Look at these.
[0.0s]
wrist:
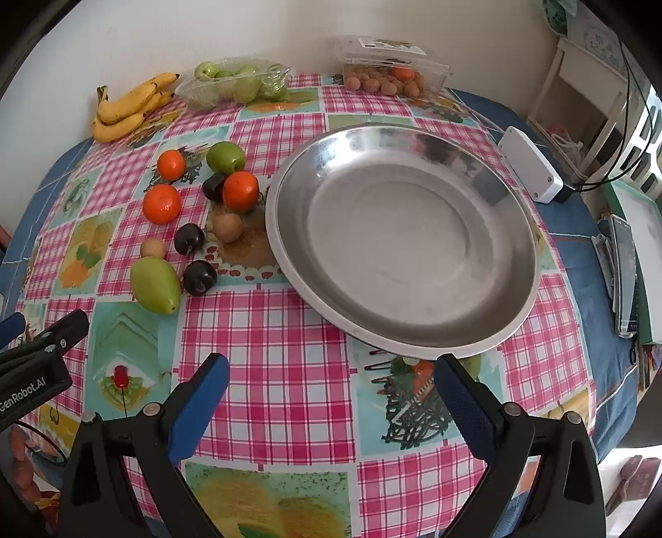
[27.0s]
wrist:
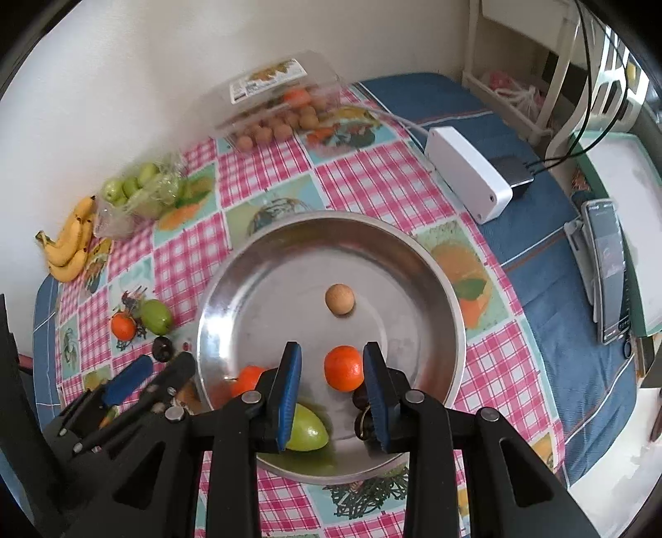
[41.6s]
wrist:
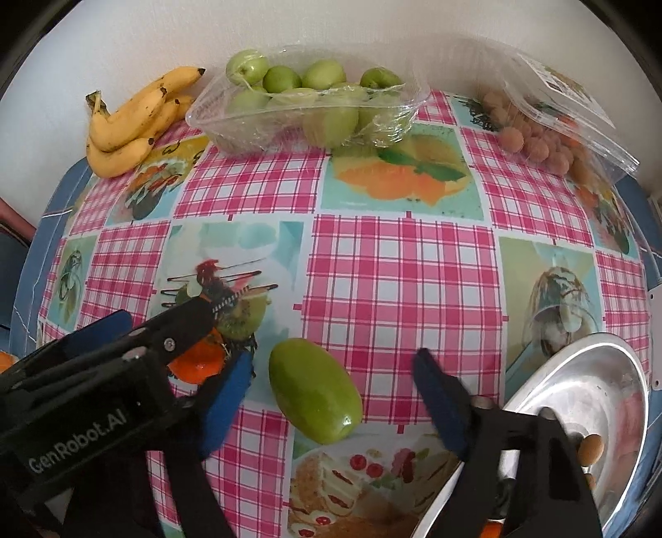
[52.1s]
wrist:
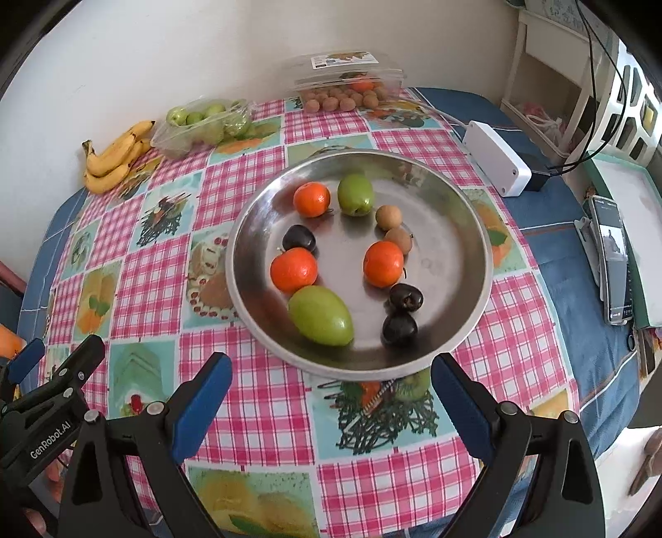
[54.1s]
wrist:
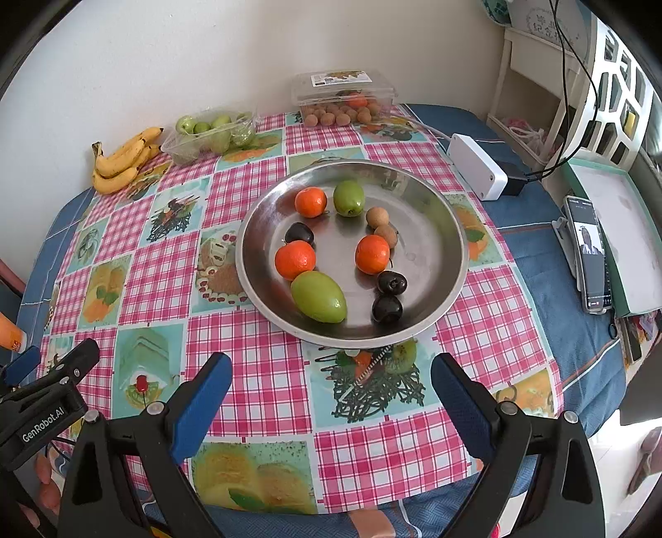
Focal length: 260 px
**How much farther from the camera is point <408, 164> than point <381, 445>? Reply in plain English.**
Roughly 6.4 in.

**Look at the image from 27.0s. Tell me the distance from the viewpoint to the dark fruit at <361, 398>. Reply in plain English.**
Estimated at 7.3 in.

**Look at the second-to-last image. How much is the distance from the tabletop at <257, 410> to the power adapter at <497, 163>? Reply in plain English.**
Somewhere around 14.9 in.

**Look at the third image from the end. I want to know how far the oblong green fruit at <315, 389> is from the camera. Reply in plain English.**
Depth: 4.1 in.

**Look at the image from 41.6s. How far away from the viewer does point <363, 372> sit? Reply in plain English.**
Point <363, 372> sits about 5.3 in away.

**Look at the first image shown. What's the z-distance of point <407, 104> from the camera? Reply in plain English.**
12.2 in or so.

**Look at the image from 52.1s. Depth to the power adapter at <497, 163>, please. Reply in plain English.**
The power adapter at <497, 163> sits about 9.6 in away.

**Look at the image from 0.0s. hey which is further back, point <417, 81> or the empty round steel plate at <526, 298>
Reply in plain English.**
Point <417, 81>.

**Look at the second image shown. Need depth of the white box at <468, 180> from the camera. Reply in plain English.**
Close to 8.7 in.

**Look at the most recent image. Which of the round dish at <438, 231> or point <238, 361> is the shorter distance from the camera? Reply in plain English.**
Pretty sure it's point <238, 361>.

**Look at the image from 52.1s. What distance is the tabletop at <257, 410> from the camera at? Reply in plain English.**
The depth is 7.3 in.

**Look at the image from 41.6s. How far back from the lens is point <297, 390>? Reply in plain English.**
The camera is 4.1 in from point <297, 390>.

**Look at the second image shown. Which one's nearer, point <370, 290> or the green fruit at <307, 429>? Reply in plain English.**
Going with the green fruit at <307, 429>.

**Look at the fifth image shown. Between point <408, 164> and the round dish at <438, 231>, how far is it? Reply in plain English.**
It comes to 5.6 in.

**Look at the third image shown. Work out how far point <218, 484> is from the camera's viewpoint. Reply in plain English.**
About 4.6 in.

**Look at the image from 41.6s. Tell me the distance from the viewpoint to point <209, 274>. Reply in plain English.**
About 6.4 in from the camera.

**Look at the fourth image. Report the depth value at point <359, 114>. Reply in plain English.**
Point <359, 114> sits about 13.6 in away.

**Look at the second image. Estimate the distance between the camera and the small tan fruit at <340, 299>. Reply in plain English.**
The camera is 8.4 in from the small tan fruit at <340, 299>.

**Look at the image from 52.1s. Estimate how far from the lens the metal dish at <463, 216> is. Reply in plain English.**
It's about 8.5 in away.

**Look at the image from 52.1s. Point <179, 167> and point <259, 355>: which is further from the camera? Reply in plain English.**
Farther: point <179, 167>

